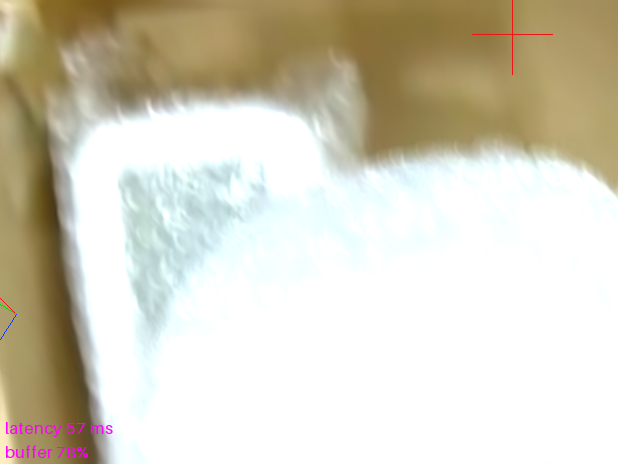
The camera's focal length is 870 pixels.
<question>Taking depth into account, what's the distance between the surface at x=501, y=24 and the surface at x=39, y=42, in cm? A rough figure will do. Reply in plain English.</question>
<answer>Around 14 centimetres, point to point.</answer>
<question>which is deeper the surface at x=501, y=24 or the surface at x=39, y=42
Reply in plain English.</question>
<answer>The surface at x=501, y=24, by depth.</answer>
